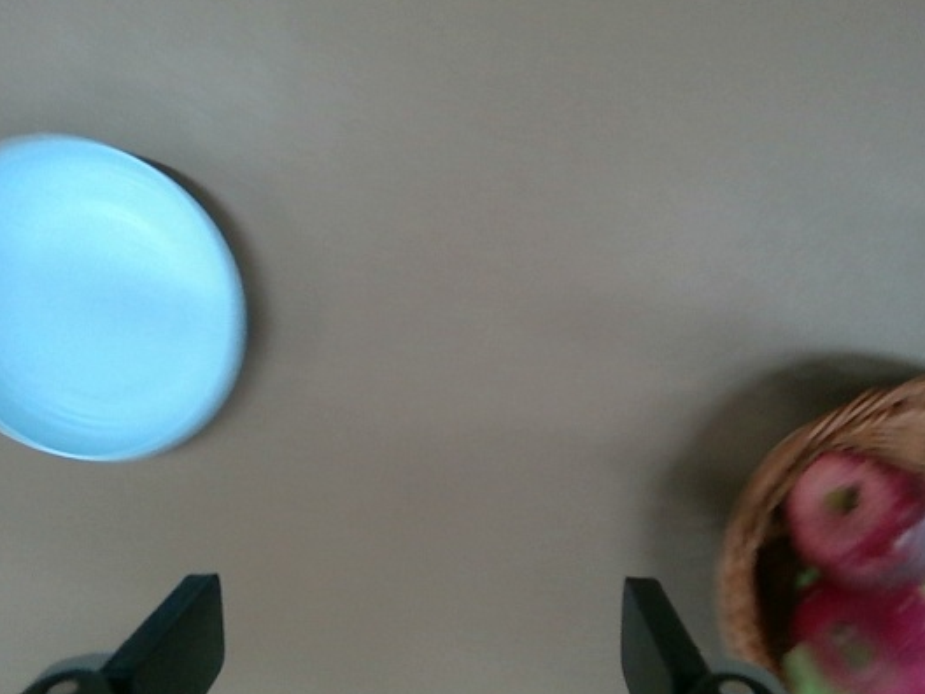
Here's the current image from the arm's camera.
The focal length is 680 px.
Operator: Wrist camera view: which way, up or down, to aim the gripper at the blue plate seen at (79,300)?
Robot: up
Operator: how far is the blue plate seen at (79,300) off the gripper centerline, left or right? In inches, please. Roughly is fine.
Robot: left: 9in
Operator: Along the approach axis only, how far from the fingertips to the blue plate seen at (79,300)? In inches, please. Roughly is fine.
Robot: ~11in
